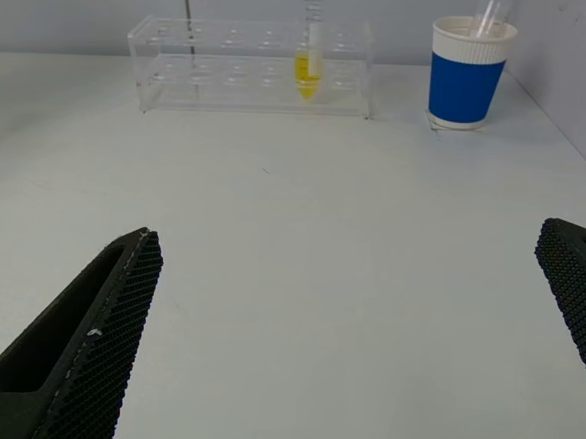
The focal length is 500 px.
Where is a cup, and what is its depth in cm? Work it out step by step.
Pixel: (469, 56)
Endpoints: (468, 129), (476, 18)
Apparent span = sqrt((476 - 468)**2 + (129 - 18)**2) = 111 px
Real span ~ 10.9 cm
Distance = focal length * real span / apparent span = 500 * 10.9 / 111 = 49.1 cm
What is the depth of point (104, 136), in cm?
46.7
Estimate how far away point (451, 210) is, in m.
0.389
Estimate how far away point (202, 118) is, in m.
0.504
